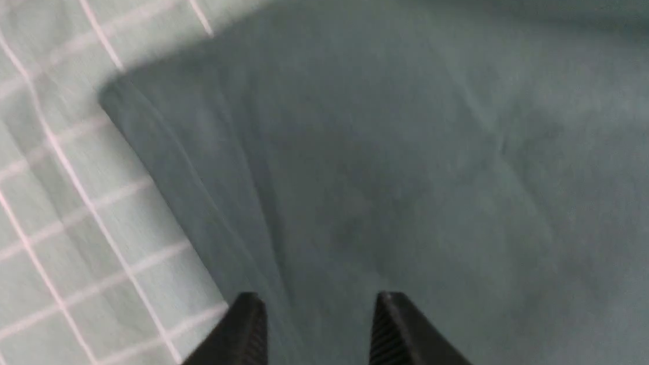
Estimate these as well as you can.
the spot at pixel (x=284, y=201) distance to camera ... 25.0 cm
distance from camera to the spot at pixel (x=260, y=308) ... 10.5 cm
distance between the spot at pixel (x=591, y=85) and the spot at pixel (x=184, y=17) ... 18.6 cm
